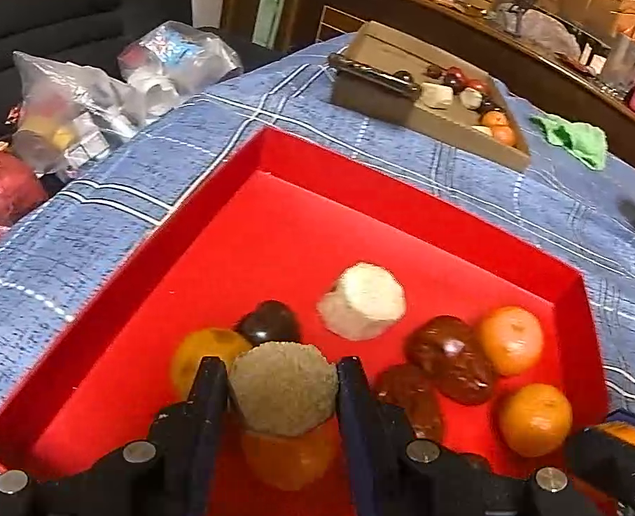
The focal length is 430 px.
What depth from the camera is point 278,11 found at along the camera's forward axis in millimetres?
1236

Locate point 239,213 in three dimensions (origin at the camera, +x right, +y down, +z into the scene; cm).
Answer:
(-4.4, -2.5, 23.9)

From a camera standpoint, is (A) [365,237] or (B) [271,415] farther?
(A) [365,237]

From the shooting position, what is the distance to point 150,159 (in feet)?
0.802

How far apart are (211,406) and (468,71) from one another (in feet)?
2.059

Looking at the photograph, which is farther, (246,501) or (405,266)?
(405,266)

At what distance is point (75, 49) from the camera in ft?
2.622

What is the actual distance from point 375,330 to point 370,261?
0.058 m

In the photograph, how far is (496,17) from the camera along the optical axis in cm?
87.0

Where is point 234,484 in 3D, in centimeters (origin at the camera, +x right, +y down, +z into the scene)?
(-2.8, 8.0, 13.6)

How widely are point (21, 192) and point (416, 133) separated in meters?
0.529

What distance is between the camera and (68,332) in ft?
0.403

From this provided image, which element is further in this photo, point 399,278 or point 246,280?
point 399,278

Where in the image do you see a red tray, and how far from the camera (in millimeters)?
[211,232], 222 millimeters

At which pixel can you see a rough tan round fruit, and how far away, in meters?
[282,395], 0.108 meters

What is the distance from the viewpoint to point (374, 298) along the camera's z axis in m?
0.191

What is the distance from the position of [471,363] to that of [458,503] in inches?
4.92

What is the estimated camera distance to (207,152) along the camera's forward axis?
0.897 feet

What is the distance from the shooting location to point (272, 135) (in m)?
0.260
